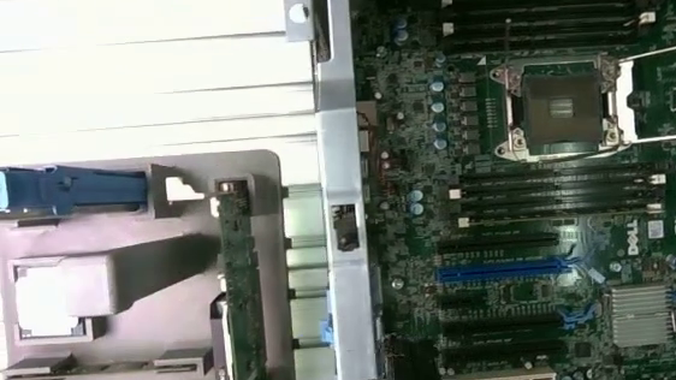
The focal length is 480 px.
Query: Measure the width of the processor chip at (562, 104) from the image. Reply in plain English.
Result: A grasp on the processor chip at (562, 104) requires a jaw opening of about 5.8 cm.
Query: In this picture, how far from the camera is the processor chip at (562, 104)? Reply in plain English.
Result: From the viewpoint of this photo, the processor chip at (562, 104) is 34.6 cm away.
